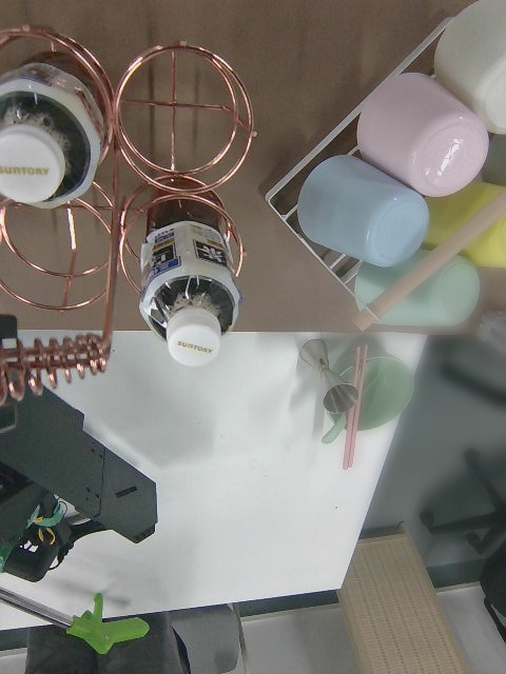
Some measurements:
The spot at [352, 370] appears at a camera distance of 0.7 m.
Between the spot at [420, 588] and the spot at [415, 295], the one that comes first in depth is the spot at [415, 295].
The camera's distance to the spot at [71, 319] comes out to 0.5 m.
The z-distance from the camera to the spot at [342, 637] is 2.1 m.
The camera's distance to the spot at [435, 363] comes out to 1.7 m.
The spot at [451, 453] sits 2.0 m from the camera.
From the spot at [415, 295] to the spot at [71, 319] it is 0.3 m.
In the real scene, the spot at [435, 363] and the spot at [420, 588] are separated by 1.0 m, point to point.
